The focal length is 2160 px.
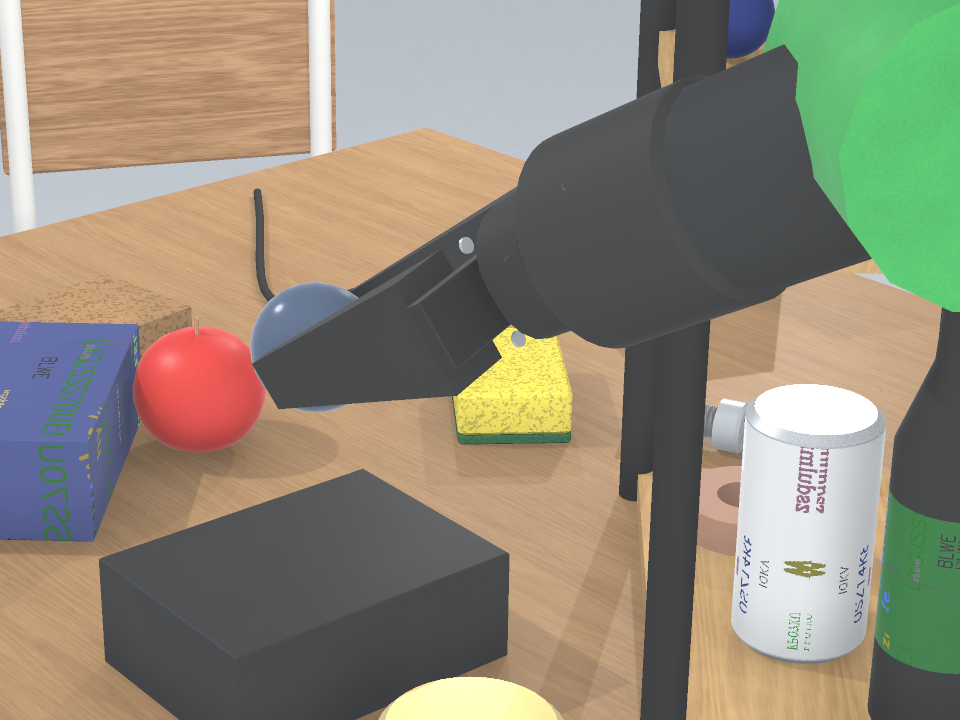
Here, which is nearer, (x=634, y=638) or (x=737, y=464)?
(x=634, y=638)

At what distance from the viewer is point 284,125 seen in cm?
274.9

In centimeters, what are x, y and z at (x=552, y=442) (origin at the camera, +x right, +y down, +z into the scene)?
(4.4, 5.0, 130.4)

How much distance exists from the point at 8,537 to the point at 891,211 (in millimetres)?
778

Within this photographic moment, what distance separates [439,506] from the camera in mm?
1226

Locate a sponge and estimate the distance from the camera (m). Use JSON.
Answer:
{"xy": [517, 396], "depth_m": 1.291}

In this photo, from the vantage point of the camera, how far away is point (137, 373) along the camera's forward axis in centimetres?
126.6

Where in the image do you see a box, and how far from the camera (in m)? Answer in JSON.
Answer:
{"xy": [305, 606], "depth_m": 1.003}

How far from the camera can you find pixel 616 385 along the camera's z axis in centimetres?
138.5

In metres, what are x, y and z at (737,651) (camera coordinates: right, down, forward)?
(0.125, 0.142, 1.051)

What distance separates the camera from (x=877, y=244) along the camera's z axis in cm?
50.3

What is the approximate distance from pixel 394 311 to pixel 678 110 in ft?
0.343

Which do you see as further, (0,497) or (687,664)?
(0,497)

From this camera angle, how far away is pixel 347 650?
100.3 cm

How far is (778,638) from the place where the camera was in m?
1.035

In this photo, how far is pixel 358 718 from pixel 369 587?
0.063 meters

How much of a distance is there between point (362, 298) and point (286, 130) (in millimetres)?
2139

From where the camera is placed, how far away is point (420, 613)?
1.027 metres

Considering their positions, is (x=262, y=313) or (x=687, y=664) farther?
(x=687, y=664)
